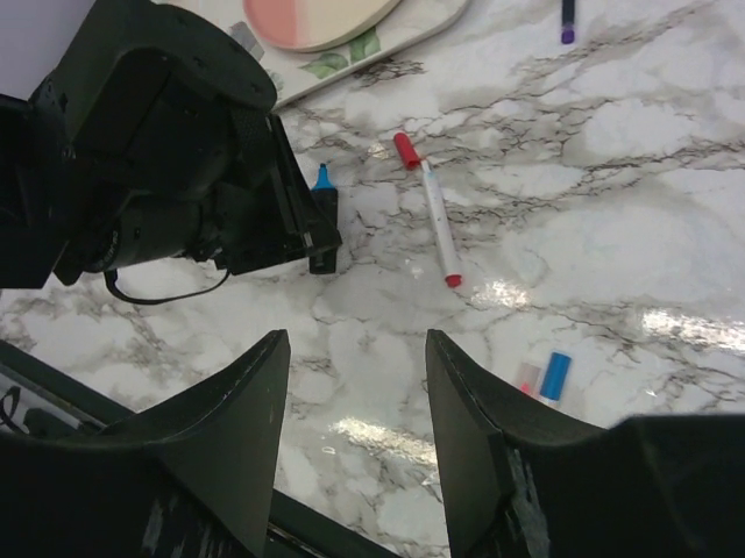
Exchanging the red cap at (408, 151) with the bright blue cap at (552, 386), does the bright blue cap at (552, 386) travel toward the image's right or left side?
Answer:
Left.
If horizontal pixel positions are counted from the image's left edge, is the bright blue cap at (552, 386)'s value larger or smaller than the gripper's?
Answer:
Larger.
